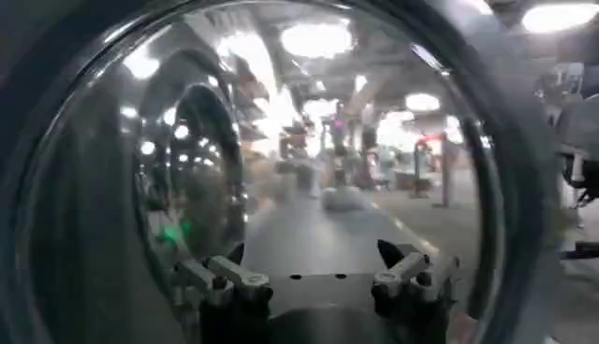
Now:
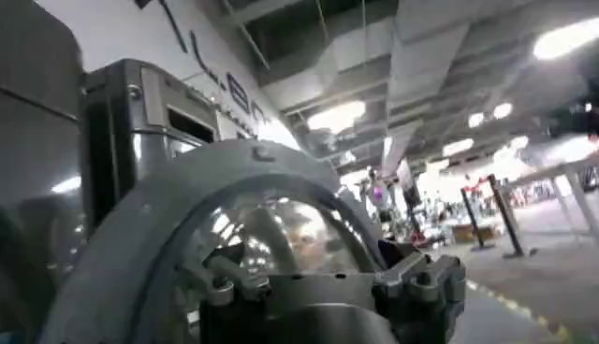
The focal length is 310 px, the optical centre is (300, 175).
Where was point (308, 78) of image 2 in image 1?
out of view
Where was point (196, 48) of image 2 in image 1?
out of view
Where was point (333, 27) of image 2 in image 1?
out of view
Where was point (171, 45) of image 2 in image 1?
out of view
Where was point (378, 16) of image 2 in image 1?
out of view
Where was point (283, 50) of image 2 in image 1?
out of view
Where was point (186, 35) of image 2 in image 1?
out of view
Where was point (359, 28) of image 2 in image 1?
out of view
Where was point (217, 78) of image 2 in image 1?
out of view
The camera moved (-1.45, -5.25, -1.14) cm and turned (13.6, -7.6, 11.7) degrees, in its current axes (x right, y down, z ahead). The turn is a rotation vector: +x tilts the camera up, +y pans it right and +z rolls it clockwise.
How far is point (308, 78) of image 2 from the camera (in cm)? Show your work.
In image 1: out of view, so can't triangulate
Depth by eye ≈ 546.5 cm
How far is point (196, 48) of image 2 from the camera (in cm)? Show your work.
In image 1: out of view, so can't triangulate
Depth by eye ≈ 303.4 cm
